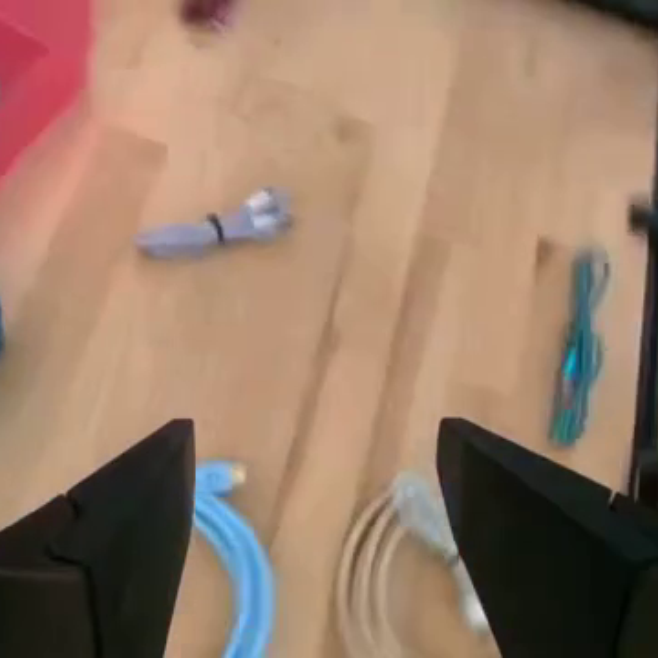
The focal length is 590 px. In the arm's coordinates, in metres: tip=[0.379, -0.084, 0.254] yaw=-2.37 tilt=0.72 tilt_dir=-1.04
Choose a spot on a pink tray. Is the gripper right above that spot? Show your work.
Pink tray: pixel (21, 39)
Where the gripper would land: (186, 513)
Offset right in the picture ~ -0.135 m
Offset up in the picture ~ 0.325 m
Picture right, in the arm's axes = (cos(yaw), sin(yaw)) = (cos(-2.37), sin(-2.37)) = (-0.717, -0.697)
Picture up, in the arm's axes = (-sin(yaw), cos(yaw)) = (0.697, -0.717)
Move = offset right * picture right + offset up * picture up = -0.135 * (-0.717, -0.697) + 0.325 * (0.697, -0.717) = (0.323, -0.139) m
Goal = tip + move = (0.379, -0.084) + (0.323, -0.139) = (0.702, -0.223) m
Distance to move = sqrt(0.323**2 + (-0.139)**2) = 0.352 m
Lined up (within 0.02 m)? 0.352 >= 0.02, so no
